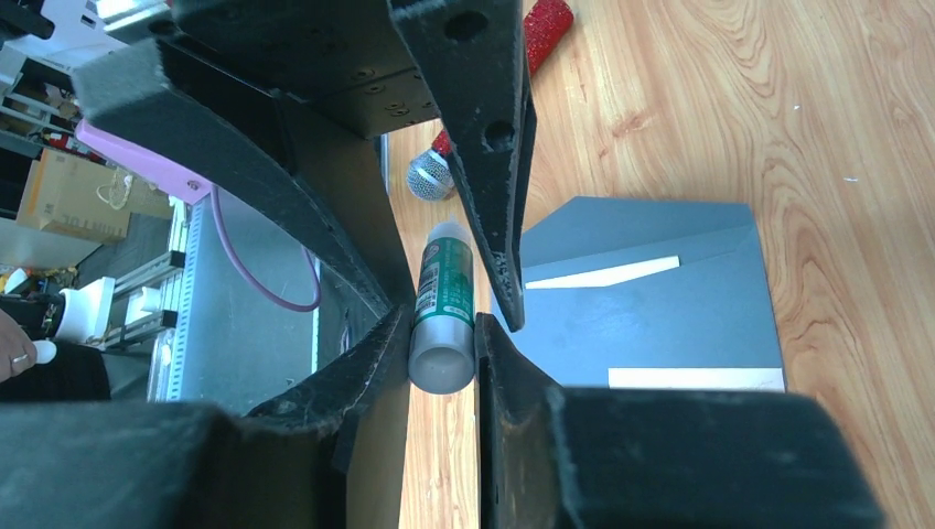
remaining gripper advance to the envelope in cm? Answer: approximately 12.2 centimetres
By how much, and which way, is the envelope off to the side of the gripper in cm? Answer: 14.8 centimetres to the right
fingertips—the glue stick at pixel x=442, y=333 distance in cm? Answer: approximately 2.0 centimetres
